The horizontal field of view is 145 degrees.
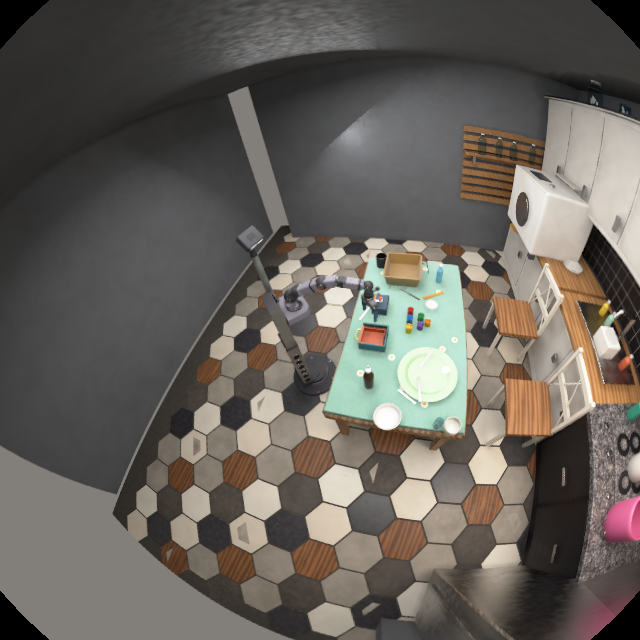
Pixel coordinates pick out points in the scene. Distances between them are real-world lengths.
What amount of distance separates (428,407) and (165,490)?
9.237ft

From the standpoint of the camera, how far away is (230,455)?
223.0 cm

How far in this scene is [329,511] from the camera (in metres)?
1.75

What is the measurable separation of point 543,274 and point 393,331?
173.2 cm

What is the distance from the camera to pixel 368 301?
1.63 meters

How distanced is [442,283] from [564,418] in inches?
64.70

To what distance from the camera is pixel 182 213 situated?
282.5 cm

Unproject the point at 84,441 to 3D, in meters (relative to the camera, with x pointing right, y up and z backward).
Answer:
(-2.586, -1.334, -1.672)

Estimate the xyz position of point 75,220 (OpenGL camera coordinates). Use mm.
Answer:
(-2374, 966, -1487)

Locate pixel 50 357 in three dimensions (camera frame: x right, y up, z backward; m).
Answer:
(-2.567, -0.357, -1.394)

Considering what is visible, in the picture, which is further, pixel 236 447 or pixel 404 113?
pixel 404 113

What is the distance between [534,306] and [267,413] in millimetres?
3234

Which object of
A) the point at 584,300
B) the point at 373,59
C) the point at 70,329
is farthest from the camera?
the point at 373,59

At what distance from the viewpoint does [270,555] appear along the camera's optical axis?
4.948 feet

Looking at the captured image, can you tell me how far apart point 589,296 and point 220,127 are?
5371 mm

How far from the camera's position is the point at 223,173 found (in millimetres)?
3355

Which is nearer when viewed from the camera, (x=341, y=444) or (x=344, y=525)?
(x=344, y=525)

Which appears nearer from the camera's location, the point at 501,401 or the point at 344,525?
the point at 344,525

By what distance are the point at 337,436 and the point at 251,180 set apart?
4344 mm

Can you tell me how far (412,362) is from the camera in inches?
67.98

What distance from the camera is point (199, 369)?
3039 millimetres

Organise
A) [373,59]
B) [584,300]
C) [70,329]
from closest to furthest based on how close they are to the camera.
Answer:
1. [584,300]
2. [70,329]
3. [373,59]

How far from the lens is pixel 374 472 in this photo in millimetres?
1913
